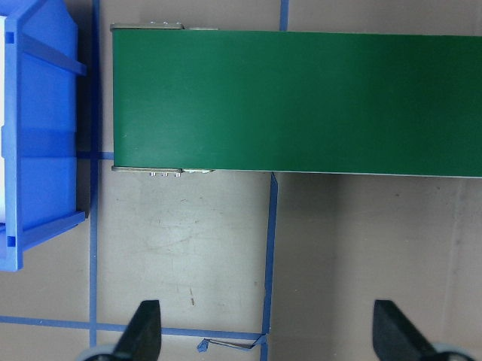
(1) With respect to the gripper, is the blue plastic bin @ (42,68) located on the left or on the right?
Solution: left
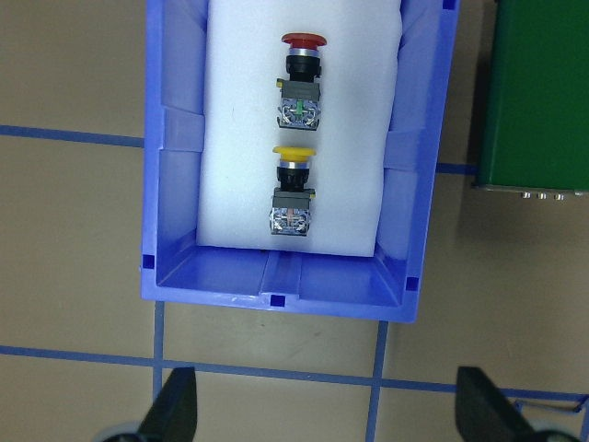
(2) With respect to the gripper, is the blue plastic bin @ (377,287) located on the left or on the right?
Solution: right
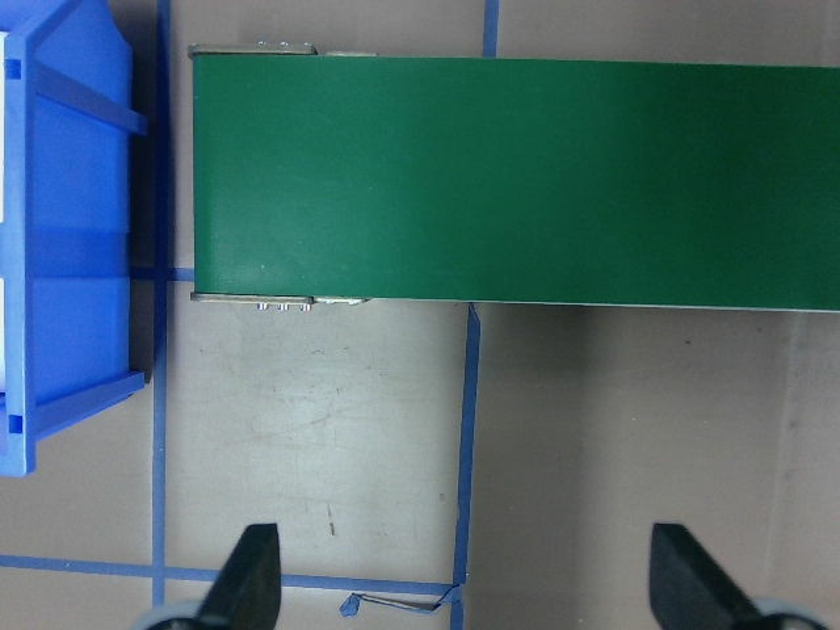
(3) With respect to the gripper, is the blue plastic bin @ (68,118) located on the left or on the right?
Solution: left
